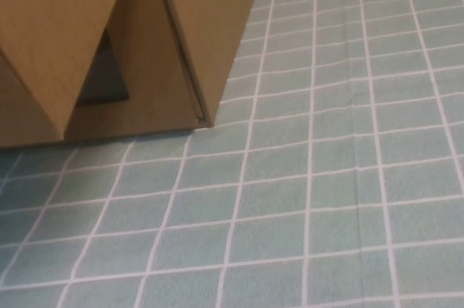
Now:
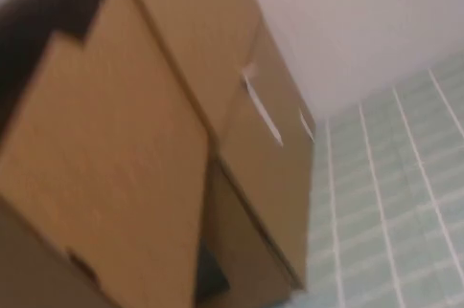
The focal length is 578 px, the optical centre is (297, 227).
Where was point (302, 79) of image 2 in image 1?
out of view
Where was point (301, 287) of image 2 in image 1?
[208, 122]
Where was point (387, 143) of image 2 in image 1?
[337, 11]
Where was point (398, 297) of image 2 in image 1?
[307, 154]
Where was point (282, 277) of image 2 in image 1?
[190, 104]
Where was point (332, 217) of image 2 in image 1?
[259, 66]
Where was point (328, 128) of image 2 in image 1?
out of view
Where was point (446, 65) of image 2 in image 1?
out of view
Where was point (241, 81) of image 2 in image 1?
out of view
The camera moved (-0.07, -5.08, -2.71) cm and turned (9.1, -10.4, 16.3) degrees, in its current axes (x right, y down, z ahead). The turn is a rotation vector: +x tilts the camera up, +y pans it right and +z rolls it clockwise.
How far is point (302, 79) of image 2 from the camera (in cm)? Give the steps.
Match in image 1: out of view, so can't triangulate
Depth by eye ≈ 77.6 cm
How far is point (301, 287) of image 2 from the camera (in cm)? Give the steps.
Match in image 1: (208, 122)
Lens distortion: small
Corrected for the turn = (208, 122) rotated by (-9.1, 10.4, -16.3) degrees = (301, 228)
Parallax in y = 228 - 287 = -59 px
Pixels from centre = 228 - 227 = 1 px
Depth = (focal length × move down - pixels from centre × move ahead) / parallax = (578 × (-5.08) - 1 × (-2.71)) / (-59) = (-2936.24 - (-2.71)) / (-59) = -2933.53 / (-59) = 49.7 cm
